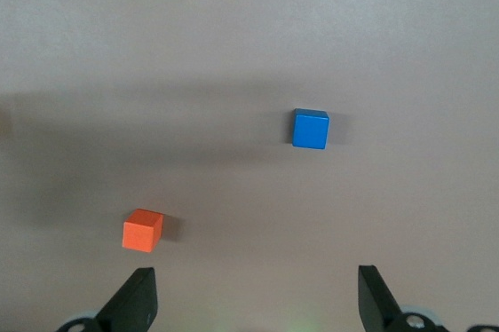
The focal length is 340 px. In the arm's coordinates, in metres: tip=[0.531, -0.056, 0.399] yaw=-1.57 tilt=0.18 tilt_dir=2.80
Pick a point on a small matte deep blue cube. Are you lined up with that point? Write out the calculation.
Small matte deep blue cube: at (310, 122)
Going straight down, the gripper lands at: (285, 113)
Gap right in the picture ~ 0.038 m
Gap up in the picture ~ -0.005 m
Picture right, in the arm's axes = (cos(yaw), sin(yaw)) = (cos(-1.57), sin(-1.57)) = (0.001, -1.000)
Picture up, in the arm's axes = (-sin(yaw), cos(yaw)) = (1.000, 0.001)
Move = gap right * picture right + gap up * picture up = 0.038 * (0.001, -1.000) + (-0.005) * (1.000, 0.001) = (-0.005, -0.038) m
Goal = tip + move = (0.531, -0.056) + (-0.005, -0.038) = (0.526, -0.094) m
Length of the move = sqrt((-0.005)**2 + (-0.038)**2) = 0.038 m
Lined up (within 0.02 m)? 0.038 >= 0.02, so no
